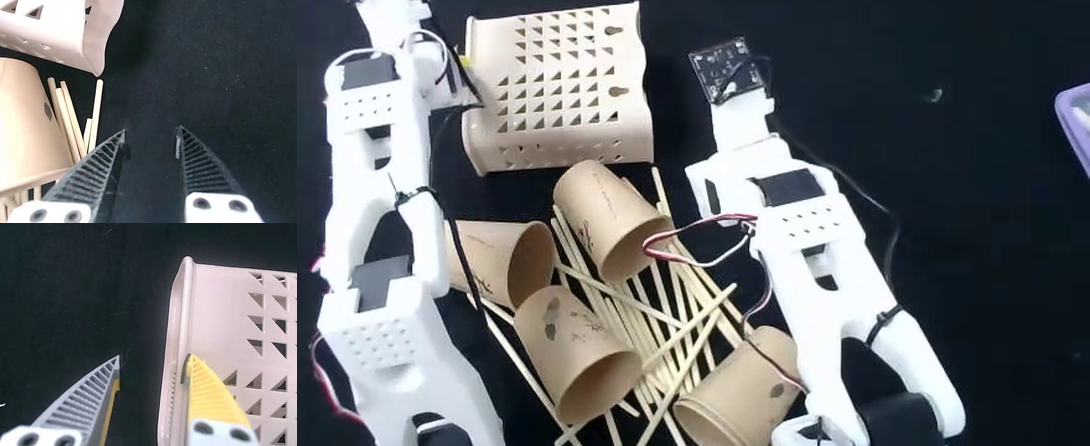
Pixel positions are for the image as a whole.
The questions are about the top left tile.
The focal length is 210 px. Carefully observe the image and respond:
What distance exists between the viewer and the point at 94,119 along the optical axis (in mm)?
190

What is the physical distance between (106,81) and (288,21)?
18.4cm

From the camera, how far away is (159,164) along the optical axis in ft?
0.620

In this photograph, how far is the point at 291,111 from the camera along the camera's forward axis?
195mm

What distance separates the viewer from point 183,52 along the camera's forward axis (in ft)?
0.655

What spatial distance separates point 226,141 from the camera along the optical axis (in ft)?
0.631

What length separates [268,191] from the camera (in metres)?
0.189

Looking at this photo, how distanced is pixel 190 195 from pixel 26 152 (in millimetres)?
106

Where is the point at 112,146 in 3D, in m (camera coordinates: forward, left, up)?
(0.118, 0.019, -0.021)

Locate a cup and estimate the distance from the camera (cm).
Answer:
(23,135), 13.7 cm

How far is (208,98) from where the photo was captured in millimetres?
195

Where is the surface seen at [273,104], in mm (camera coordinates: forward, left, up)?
(195, -117, 4)

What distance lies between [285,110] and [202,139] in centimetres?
8.1

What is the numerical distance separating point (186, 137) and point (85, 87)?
112mm

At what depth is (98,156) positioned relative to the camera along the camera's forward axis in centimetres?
10.7
